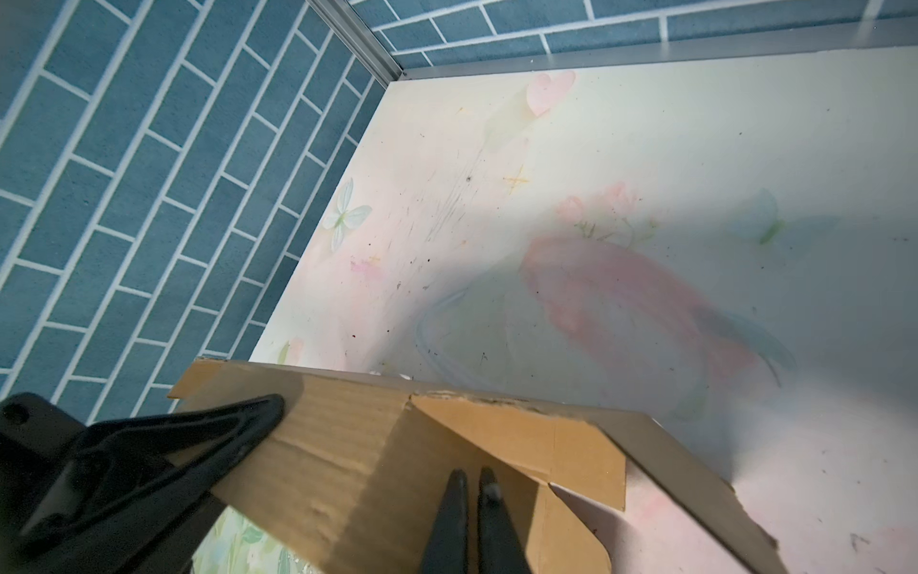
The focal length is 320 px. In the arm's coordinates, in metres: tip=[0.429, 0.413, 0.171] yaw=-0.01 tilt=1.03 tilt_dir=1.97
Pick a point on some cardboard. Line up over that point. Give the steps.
Cardboard: pixel (342, 483)
Where the gripper would land: (594, 472)
Gap right in the picture ≈ -0.031 m
Gap up in the picture ≈ 0.001 m
Picture right, in the arm's axes = (cos(yaw), sin(yaw)) = (cos(-0.01), sin(-0.01)) = (1.000, -0.010)
Picture up, in the arm's axes = (-sin(yaw), cos(yaw)) = (0.010, 1.000)
Move = gap right * picture right + gap up * picture up = -0.031 * (1.000, -0.010) + 0.001 * (0.010, 1.000) = (-0.031, 0.001) m
Target = tip + move = (0.429, 0.413) + (-0.031, 0.001) = (0.398, 0.414) m
Distance to move = sqrt((-0.031)^2 + 0.001^2) = 0.031 m
Lined up before moving (within 0.02 m)? 0.031 >= 0.02, so no
